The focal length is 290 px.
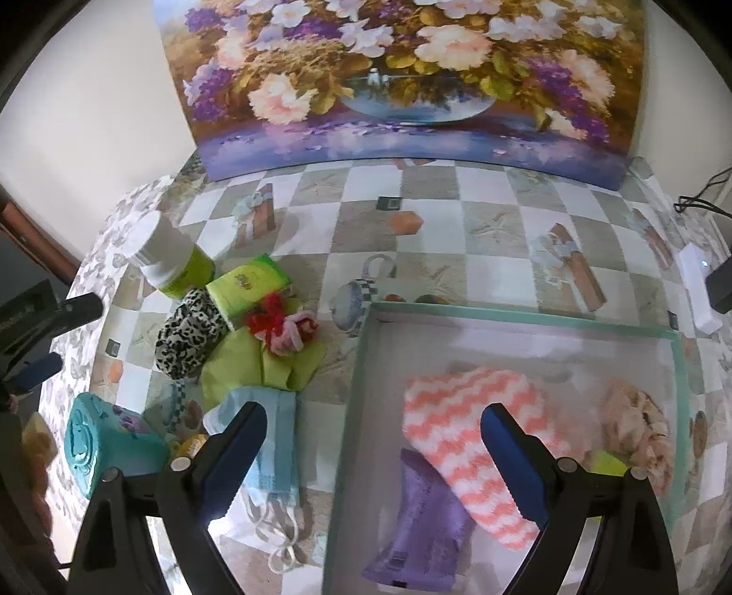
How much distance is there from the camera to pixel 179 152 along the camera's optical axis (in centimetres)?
41.3

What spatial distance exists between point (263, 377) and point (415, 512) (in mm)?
150

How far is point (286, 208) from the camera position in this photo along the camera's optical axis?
30.6cm

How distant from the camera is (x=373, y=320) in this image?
20.4 centimetres

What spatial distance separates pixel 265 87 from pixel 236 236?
0.190 metres

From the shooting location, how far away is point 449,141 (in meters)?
0.290

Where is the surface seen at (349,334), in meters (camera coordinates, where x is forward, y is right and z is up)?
(0.223, -0.013, -0.029)

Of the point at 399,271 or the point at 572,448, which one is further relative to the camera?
the point at 399,271

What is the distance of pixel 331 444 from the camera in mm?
185

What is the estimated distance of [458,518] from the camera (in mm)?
131

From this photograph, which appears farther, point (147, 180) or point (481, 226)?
point (147, 180)

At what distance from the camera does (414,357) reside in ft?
0.665

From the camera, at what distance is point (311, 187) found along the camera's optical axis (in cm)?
31.5

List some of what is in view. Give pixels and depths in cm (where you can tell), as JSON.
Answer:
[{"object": "green tissue pack", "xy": [247, 286], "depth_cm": 22.1}, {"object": "blue face mask", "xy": [269, 442]}, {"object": "black-and-white scrunchie", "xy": [189, 335], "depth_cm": 20.4}, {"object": "beige plush", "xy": [635, 428]}, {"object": "green-rimmed box", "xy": [366, 368], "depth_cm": 19.6}, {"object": "purple cloth", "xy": [422, 516], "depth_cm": 12.9}]

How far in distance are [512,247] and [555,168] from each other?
16.1cm

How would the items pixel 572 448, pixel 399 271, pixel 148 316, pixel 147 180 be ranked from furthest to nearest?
pixel 147 180, pixel 148 316, pixel 399 271, pixel 572 448

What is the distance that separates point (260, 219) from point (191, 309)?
13.4cm

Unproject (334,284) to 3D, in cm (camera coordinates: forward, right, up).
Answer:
(24.7, -2.7, 1.1)
